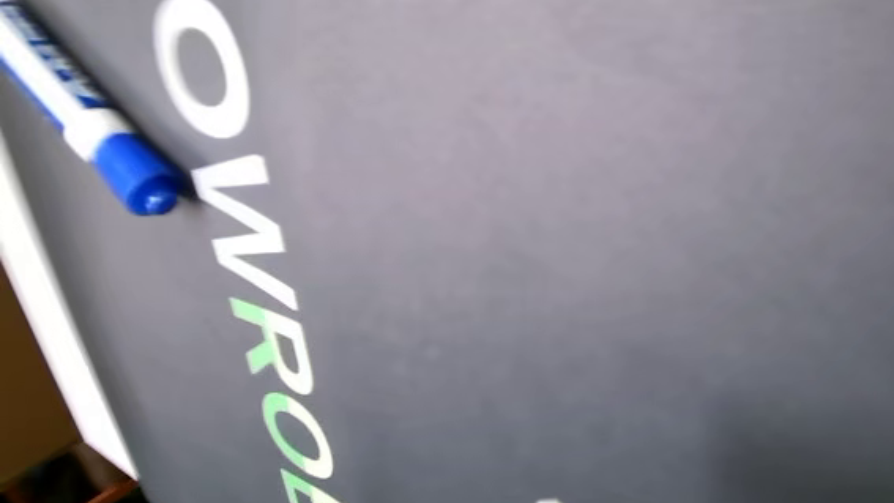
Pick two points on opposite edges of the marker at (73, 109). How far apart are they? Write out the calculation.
True size ≈ 1.7 cm
Opposite edges: (57, 125), (96, 88)
Size in the image = √((96 − 57)² + (125 − 88)²) = 54 px
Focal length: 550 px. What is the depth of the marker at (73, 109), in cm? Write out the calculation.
Distance = focal length × true size ÷ size in the image = 550 × 1.7 ÷ 54 = 17.3 cm
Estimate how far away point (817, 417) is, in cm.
9.8
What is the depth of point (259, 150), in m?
0.15
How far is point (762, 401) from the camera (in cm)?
10.2
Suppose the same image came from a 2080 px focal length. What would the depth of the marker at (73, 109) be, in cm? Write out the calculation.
Distance = focal length × true size ÷ size in the image = 2080 × 1.7 ÷ 54 = 65.5 cm
